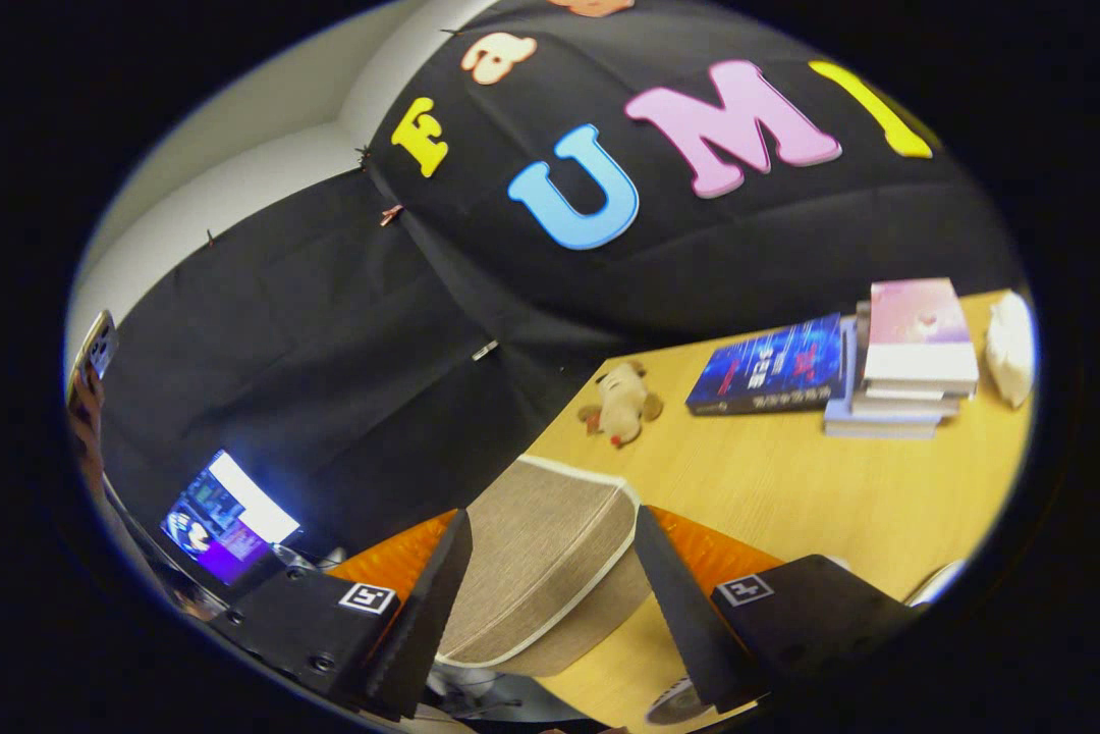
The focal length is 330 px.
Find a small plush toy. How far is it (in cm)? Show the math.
Pixel: (629, 406)
Opposite edges: (587, 426), (647, 389)
Span in pixels = sqrt((647 - 587)^2 + (426 - 389)^2) = 70 px
Actual span: about 14.4 cm
Depth = focal length * actual span / span in pixels = 330 * 14.4 / 70 = 67.9 cm
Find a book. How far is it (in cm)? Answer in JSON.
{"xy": [770, 373], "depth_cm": 43.9}
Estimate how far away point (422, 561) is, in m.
0.094
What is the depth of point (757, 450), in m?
0.399
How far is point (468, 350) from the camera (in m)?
1.169
